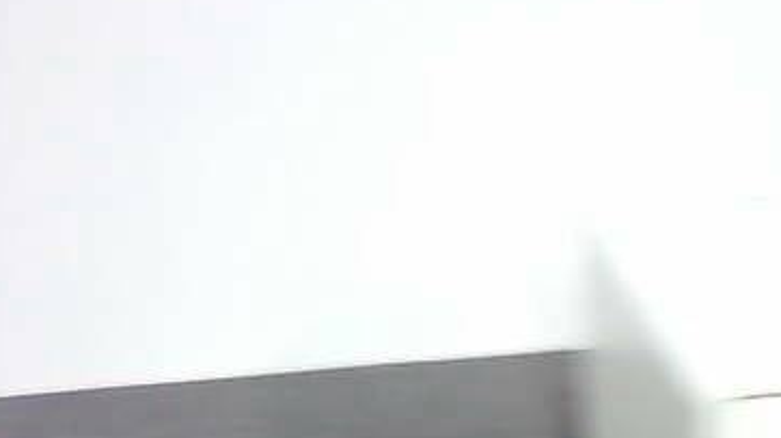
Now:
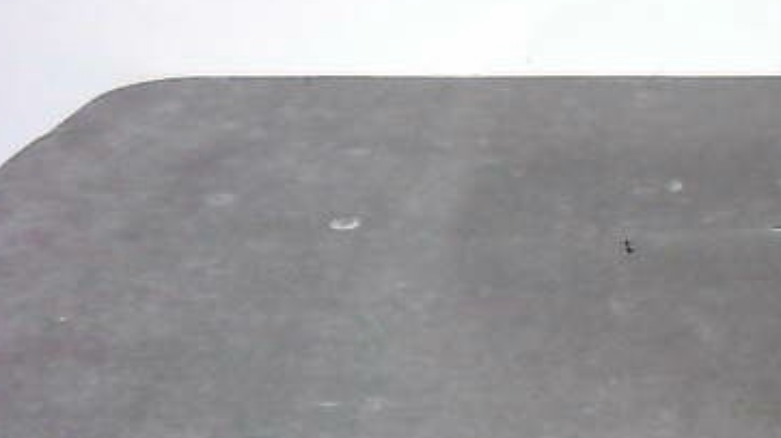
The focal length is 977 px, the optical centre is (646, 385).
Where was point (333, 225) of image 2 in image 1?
out of view
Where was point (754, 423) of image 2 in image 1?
out of view
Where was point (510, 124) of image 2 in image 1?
[283, 435]
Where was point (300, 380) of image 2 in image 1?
out of view
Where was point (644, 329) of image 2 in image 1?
out of view
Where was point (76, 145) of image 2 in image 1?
out of view
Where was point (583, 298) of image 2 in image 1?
out of view
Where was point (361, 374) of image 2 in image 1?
out of view
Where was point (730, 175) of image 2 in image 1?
out of view
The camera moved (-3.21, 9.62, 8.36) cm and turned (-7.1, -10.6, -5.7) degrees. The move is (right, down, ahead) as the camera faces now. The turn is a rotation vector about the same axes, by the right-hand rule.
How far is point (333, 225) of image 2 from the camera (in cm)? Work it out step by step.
In image 1: out of view, so can't triangulate
Depth ≈ 49.5 cm
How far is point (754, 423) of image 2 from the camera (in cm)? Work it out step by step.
In image 1: out of view, so can't triangulate
Depth ≈ 35.6 cm
